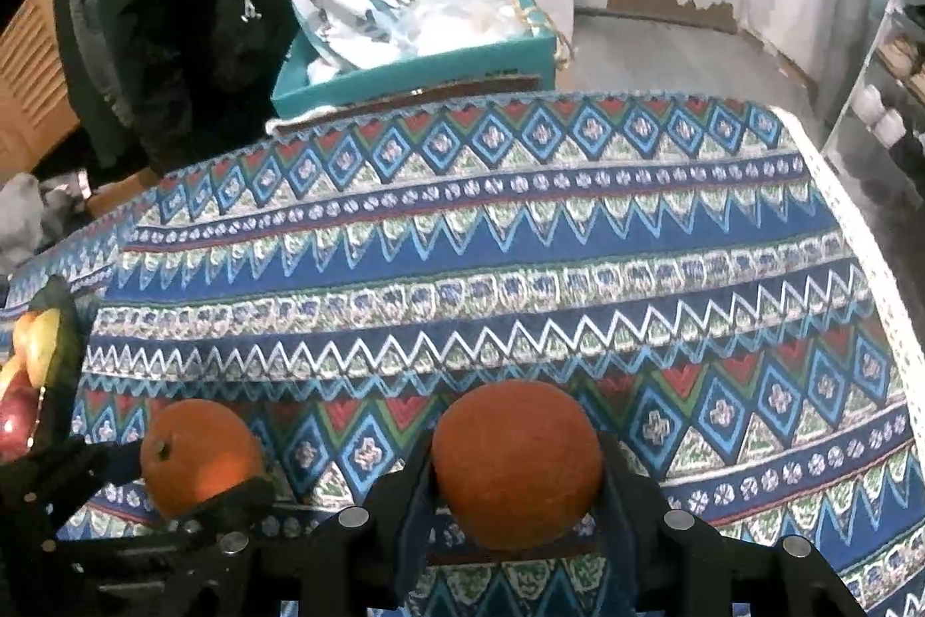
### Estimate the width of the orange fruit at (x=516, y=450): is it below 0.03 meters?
No.

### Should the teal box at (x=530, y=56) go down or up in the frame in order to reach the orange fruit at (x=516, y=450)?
Down.

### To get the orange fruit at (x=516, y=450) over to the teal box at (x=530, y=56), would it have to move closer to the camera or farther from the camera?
Farther.

